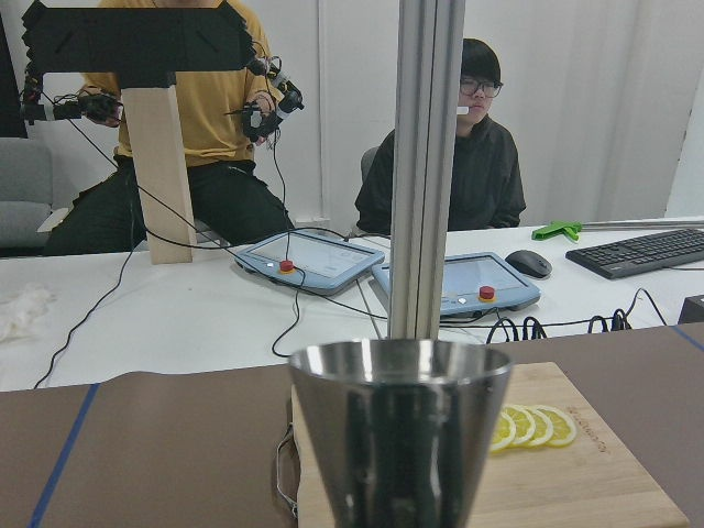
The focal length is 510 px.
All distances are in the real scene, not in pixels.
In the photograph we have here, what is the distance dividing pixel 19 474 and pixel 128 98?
79.7cm

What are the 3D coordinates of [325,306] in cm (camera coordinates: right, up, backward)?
(-5.5, -7.9, -102.3)

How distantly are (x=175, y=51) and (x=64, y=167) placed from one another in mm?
1526

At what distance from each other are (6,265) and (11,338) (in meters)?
0.375

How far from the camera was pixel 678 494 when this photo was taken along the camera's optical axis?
1.573 feet

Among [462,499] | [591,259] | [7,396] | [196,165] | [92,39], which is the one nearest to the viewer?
[462,499]

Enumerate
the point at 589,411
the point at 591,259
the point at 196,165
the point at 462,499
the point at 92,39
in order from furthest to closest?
the point at 196,165, the point at 591,259, the point at 92,39, the point at 589,411, the point at 462,499

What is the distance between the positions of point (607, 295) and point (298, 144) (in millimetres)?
1711

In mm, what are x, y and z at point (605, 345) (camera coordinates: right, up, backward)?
(350, -110, -708)

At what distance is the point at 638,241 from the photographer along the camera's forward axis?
129.3cm

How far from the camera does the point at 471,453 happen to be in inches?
9.50

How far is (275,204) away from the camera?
1467 mm

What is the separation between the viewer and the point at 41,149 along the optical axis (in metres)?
1.964

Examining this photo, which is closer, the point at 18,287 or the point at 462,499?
the point at 462,499

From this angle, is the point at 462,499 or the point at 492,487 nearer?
the point at 462,499

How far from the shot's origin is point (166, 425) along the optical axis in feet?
1.846

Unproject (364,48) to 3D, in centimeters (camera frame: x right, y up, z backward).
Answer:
(5.5, 99.4, -233.2)

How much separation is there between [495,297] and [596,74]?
2073 mm

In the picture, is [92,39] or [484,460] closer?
[484,460]

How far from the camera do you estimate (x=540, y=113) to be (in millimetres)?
2638

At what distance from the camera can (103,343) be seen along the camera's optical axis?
89.9 cm

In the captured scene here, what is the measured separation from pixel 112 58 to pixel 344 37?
1482mm

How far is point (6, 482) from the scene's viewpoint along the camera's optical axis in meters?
0.489
